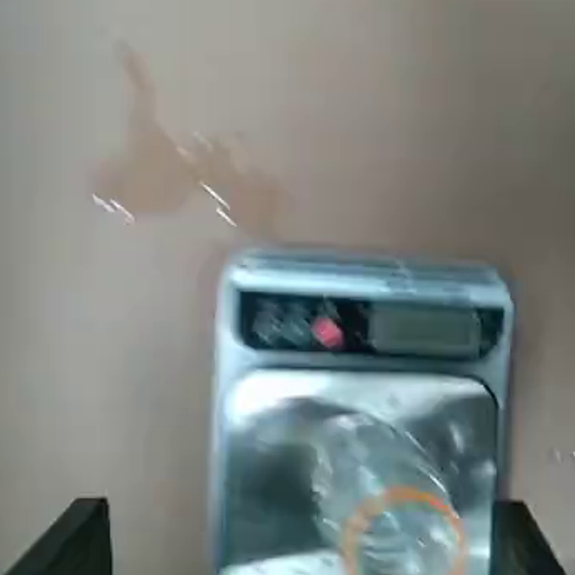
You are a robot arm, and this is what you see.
What's the along-axis gap between the gripper tips and the electronic balance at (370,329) in inches?
7.3 inches.
How far ahead along the tool axis is the wet stain from the TCP in inches?
8.2 inches.
L/R offset to the wet stain from the tips in inches?
Left 3.6 inches.
Gripper aimed at the electronic balance, within 1.5 inches? (yes/no)
Yes.
